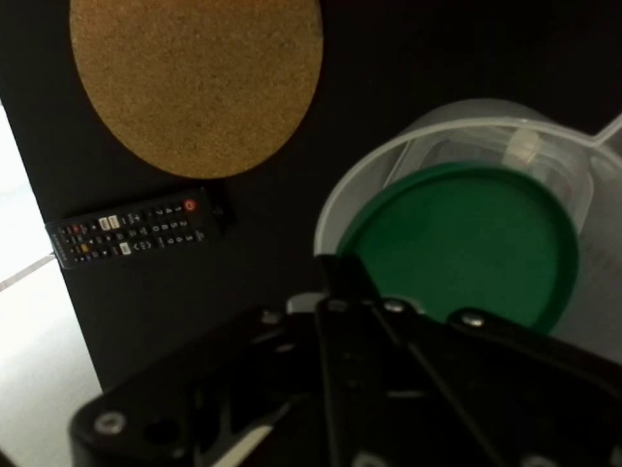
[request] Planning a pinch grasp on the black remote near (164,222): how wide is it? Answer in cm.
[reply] 4.1 centimeters
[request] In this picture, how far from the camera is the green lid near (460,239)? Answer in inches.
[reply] 7.2 inches
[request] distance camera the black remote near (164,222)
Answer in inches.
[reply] 14.3 inches
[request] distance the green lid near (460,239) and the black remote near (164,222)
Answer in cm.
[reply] 23.3 centimeters
